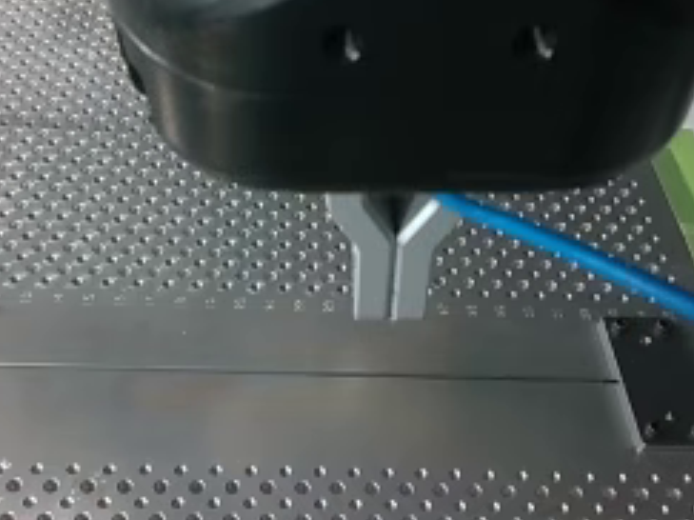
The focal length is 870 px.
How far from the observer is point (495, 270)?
2.059 ft

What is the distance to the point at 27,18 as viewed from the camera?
30.53 inches

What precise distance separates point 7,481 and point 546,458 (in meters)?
0.313

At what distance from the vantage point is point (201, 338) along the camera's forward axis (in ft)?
1.838

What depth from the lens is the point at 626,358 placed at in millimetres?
581

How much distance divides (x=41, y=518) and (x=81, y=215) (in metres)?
0.230

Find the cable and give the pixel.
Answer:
(661, 292)

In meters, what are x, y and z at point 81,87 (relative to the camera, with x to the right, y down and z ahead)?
(-0.221, -0.144, 0.719)

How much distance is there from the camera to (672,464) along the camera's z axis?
53.4 centimetres

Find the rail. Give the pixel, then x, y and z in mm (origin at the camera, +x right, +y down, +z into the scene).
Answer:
(141, 378), at (-127, 73, 534)

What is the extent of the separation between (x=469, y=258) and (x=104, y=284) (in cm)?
25.9

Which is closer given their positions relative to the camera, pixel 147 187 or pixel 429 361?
pixel 429 361

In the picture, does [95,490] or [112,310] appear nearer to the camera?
[95,490]

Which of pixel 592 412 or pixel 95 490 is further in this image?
pixel 592 412

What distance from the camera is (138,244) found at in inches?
23.98

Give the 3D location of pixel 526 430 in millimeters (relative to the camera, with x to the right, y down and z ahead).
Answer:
(111, 105, 539)

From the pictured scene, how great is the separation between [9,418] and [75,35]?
394 millimetres

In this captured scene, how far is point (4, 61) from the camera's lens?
73.2 centimetres

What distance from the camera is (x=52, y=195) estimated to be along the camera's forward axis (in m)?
0.632
